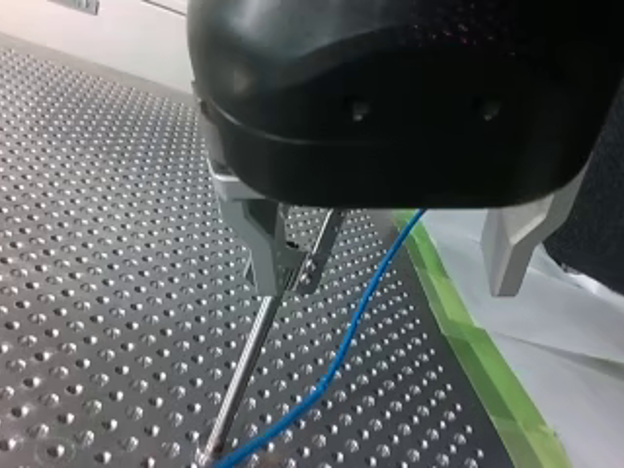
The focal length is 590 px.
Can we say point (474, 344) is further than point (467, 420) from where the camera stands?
Yes

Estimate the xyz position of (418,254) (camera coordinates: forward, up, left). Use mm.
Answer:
(619, -22, -112)

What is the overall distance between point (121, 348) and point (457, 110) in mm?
307

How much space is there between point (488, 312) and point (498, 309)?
0.026m

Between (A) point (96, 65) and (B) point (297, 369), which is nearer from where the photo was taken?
(B) point (297, 369)

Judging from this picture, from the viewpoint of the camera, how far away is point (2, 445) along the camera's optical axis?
262 mm

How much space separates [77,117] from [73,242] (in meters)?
0.247

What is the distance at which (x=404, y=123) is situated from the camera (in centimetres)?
8.1

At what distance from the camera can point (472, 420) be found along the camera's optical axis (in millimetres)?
394

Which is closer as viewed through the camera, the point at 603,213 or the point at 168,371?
the point at 168,371

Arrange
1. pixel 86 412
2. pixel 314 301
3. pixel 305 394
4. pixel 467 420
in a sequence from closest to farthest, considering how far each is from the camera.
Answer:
pixel 86 412, pixel 305 394, pixel 467 420, pixel 314 301

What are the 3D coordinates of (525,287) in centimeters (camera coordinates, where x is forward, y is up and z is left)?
(68.0, -6.3, -24.9)

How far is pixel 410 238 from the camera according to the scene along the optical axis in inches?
25.72

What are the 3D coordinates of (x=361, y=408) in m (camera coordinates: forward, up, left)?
(0.365, -0.109, -0.031)

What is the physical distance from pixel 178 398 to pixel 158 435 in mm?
29

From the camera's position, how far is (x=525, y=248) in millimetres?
152

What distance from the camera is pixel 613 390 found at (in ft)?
1.673

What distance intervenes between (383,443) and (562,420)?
17.3cm

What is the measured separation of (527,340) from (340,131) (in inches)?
19.85

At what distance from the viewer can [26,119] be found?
1.877 ft

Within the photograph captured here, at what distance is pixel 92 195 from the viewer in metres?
0.486

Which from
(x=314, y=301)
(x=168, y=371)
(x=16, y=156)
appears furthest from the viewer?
(x=16, y=156)

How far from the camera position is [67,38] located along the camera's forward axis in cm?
117.5
